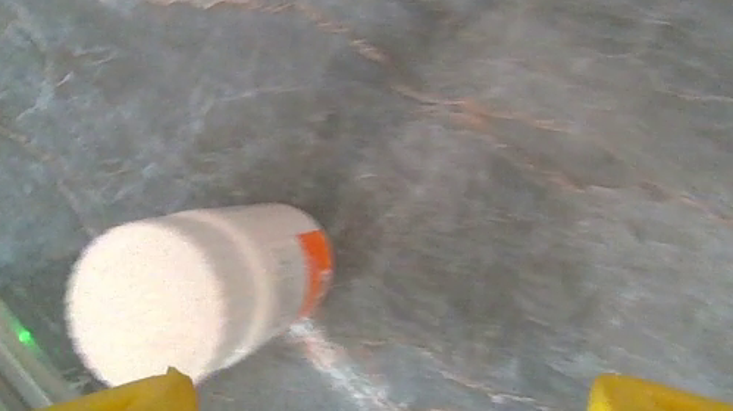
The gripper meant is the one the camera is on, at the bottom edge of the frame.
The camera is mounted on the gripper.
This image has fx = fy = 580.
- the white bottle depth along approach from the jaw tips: 3.7 centimetres
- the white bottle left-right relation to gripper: left
